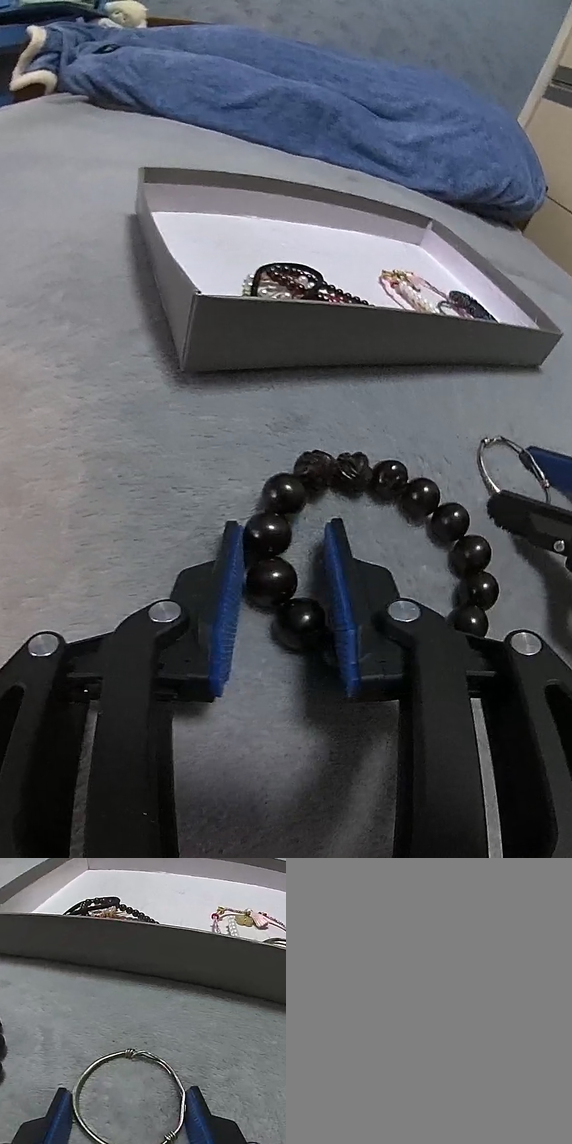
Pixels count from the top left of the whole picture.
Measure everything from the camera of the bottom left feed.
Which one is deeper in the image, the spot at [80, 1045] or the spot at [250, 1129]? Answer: The spot at [80, 1045].
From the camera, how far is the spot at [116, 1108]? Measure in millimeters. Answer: Roughly 115 millimeters.
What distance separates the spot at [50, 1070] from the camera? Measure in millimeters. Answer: Roughly 128 millimeters.
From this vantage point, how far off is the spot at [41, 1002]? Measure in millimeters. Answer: Roughly 162 millimeters.
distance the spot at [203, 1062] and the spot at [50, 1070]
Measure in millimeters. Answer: Roughly 71 millimeters.
